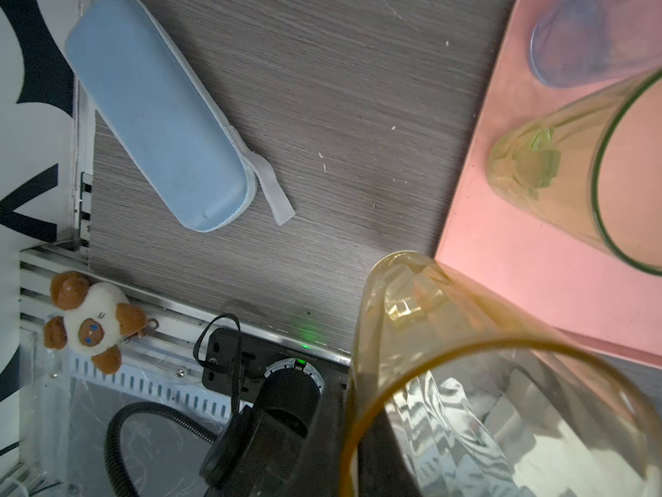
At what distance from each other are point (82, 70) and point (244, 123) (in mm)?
121

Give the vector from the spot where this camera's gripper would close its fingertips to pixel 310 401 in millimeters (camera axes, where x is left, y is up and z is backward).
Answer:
(24, -93, -186)

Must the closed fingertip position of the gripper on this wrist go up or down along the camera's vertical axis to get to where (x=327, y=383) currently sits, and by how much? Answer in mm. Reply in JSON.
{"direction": "down", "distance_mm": 88}

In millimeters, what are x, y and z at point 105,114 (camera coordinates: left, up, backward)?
(182, 102, -233)

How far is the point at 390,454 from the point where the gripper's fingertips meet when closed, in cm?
3.4

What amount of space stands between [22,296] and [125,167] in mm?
195

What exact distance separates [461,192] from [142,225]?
0.314m

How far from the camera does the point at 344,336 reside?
299 millimetres

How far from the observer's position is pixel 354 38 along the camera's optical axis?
0.224m

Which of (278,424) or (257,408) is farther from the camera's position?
(257,408)

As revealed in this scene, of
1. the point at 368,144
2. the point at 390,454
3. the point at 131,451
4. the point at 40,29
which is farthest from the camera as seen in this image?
the point at 131,451

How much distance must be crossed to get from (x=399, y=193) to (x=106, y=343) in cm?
31.7

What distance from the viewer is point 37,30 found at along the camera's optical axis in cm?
27.1

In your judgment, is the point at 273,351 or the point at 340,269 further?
the point at 273,351

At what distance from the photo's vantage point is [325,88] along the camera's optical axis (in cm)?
23.7

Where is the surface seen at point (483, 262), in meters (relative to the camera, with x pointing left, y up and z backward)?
(-0.146, -0.012, -0.256)

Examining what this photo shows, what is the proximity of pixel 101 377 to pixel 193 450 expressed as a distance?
134 millimetres

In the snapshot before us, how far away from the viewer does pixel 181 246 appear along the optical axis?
0.968ft

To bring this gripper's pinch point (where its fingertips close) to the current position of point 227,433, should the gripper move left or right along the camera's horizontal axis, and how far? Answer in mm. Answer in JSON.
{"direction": "left", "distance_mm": 78}

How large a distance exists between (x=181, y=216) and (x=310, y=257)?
0.383 ft

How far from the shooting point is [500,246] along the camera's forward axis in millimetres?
251

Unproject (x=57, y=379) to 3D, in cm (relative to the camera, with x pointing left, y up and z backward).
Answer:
(31.8, -14.2, -35.2)

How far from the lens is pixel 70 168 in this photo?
1.109ft

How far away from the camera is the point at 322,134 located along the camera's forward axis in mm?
247

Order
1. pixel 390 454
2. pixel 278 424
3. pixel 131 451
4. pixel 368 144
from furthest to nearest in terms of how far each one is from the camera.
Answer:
pixel 131 451, pixel 368 144, pixel 278 424, pixel 390 454

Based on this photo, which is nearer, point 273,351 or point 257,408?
point 257,408

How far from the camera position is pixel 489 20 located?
0.679 feet
